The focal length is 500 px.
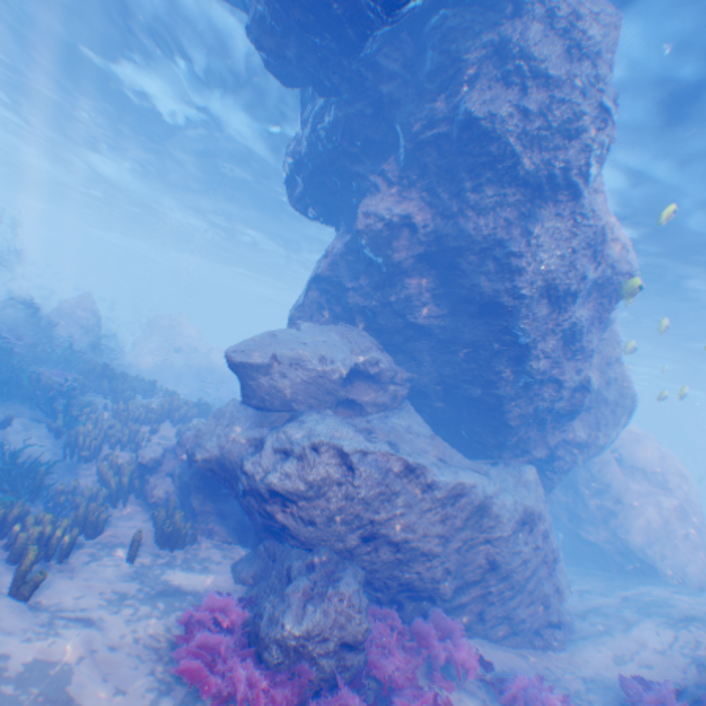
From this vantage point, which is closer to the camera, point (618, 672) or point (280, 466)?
point (280, 466)

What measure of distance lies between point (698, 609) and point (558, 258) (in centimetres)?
955

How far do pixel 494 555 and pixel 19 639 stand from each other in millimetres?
7705

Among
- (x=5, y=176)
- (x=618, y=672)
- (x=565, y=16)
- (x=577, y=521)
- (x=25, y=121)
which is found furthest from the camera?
(x=5, y=176)

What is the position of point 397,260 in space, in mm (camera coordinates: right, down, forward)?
(925, -2026, 11068)

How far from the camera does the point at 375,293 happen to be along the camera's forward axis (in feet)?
38.5

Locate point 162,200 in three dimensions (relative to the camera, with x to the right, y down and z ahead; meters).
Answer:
(-13.34, -10.63, 34.23)

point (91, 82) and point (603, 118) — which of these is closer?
point (603, 118)

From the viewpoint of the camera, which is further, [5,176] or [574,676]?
[5,176]

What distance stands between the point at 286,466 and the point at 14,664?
4.29 meters

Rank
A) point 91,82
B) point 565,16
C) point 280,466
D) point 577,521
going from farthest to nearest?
point 91,82 → point 577,521 → point 565,16 → point 280,466

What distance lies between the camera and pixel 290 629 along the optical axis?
6.88 m

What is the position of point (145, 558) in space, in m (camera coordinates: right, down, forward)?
(-3.77, 3.72, 8.87)

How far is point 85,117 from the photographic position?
23.7 metres

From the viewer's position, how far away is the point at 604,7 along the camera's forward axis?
9657 mm

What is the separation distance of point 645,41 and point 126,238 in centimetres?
5410

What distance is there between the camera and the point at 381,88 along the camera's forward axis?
10199 millimetres

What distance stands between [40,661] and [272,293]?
55.5 meters

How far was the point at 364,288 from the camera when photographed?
465 inches

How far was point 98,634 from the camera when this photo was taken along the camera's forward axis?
6420mm

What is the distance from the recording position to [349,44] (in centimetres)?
909

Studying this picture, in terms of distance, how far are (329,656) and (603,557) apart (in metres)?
14.3

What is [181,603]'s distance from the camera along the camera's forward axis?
7.89 m
